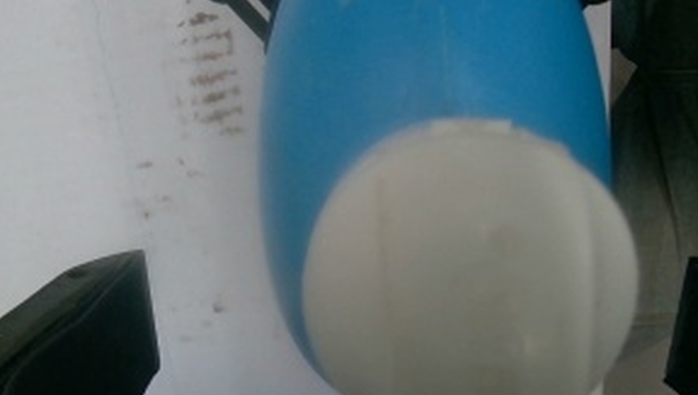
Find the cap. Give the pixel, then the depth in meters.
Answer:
(473,335), 0.041 meters

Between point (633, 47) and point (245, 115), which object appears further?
point (633, 47)

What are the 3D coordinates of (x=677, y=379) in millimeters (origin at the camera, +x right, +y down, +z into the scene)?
(70, 39, 108)

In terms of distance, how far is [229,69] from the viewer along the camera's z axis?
0.321 m

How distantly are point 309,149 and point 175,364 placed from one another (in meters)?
0.341

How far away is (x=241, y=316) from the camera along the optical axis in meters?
0.349

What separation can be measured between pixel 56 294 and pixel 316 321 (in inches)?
2.69

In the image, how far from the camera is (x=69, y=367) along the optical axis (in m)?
0.083

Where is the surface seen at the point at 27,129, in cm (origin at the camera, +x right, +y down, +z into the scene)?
(-19.8, -4.2, 32.9)

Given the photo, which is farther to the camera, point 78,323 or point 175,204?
point 175,204

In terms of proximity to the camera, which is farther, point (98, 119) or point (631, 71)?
point (631, 71)

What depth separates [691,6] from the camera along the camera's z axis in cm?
42.9

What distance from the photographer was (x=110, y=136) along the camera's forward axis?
1.080ft

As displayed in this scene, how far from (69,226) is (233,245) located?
0.107m

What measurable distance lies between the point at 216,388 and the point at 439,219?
0.359 meters

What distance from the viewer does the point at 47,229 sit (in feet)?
1.116

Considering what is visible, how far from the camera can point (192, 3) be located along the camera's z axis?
31.5 cm

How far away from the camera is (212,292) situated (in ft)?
1.135
